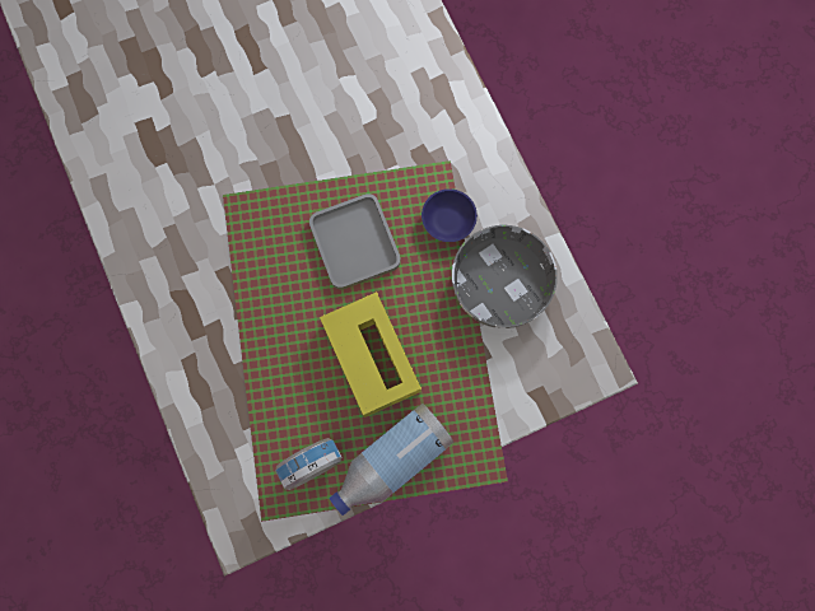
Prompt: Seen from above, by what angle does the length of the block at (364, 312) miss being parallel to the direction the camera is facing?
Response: 24°.

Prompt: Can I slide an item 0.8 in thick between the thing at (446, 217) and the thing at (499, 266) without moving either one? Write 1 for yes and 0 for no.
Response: 0

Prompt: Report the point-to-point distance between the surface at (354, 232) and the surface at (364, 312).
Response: 5.3 in.

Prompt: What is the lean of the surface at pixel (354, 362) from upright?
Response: 90°.

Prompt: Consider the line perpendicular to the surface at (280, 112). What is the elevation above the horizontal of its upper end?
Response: 90°.

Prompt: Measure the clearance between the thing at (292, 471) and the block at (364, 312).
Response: 2.0 in.

